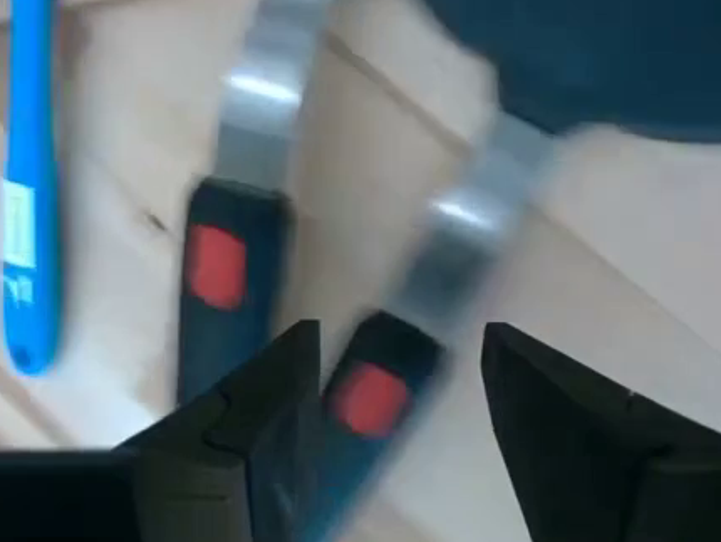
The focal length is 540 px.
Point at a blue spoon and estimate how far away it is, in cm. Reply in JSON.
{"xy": [29, 264], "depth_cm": 17.1}
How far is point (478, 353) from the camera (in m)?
0.147
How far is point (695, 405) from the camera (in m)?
0.134
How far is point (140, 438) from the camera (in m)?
0.061
